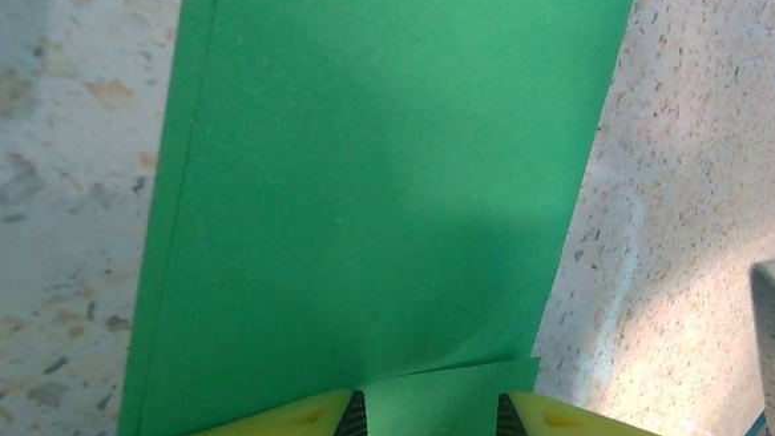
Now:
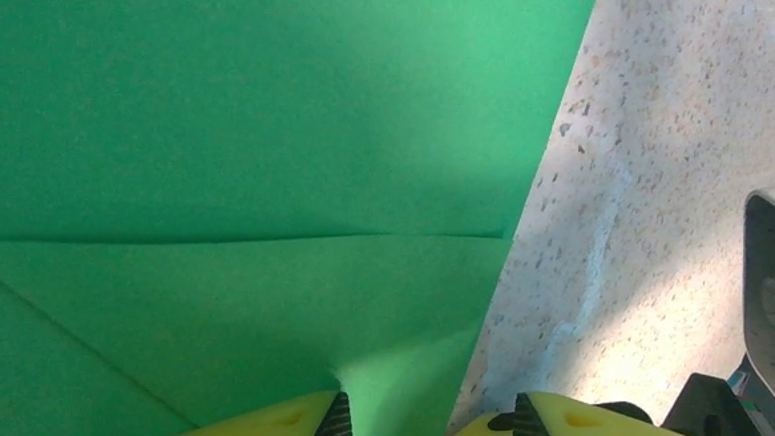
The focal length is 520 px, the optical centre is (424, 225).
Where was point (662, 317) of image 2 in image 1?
[684, 366]
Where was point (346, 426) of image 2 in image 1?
on the gripper
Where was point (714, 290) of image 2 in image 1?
[734, 333]
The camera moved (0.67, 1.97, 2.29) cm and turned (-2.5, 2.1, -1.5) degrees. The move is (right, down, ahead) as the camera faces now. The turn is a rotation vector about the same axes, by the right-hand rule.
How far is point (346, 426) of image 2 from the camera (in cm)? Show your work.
Match in image 1: it moves with the camera, so can't triangulate
Depth ~ 9.1 cm
